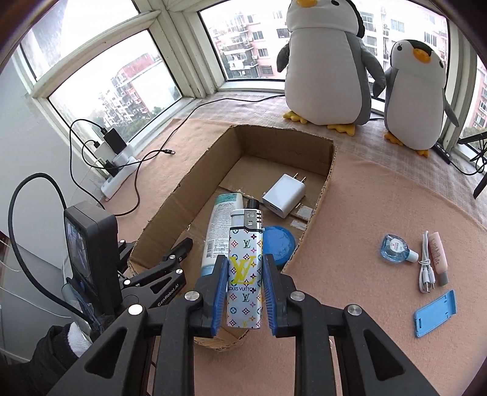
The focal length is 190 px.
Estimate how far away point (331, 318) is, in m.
0.066
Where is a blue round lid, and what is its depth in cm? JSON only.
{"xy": [279, 244], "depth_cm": 20.3}
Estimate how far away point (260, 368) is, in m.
0.153
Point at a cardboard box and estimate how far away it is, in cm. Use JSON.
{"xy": [249, 157], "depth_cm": 31.0}
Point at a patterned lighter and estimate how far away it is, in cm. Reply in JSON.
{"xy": [244, 298], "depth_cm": 11.0}
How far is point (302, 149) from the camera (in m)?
0.243
